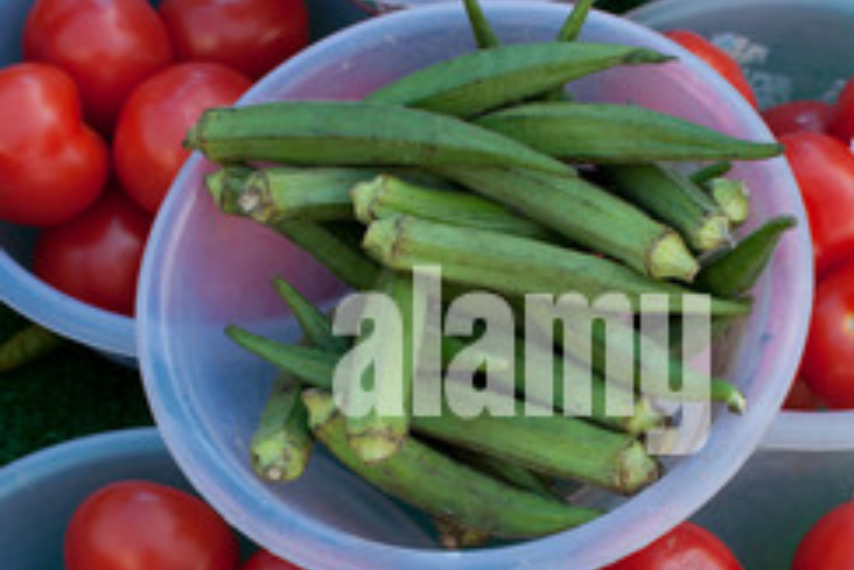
depth from camera for the pile of okra at (502, 236)
Use a full sentence.
Along the camera's viewing axis, the pile of okra at (502, 236) is 73.8 centimetres out.
I want to know how far the spot at (509, 347) is from the camera. Use a full sentence.
The camera sees the spot at (509, 347) at a depth of 74.2 centimetres.
depth from camera for the spot at (400, 1)
Use a full sentence.
The camera depth at the spot at (400, 1) is 80.4 centimetres.
Distance of the spot at (190, 396) from the lens? Use a full sentence.
The camera is separated from the spot at (190, 396) by 74.1 centimetres.
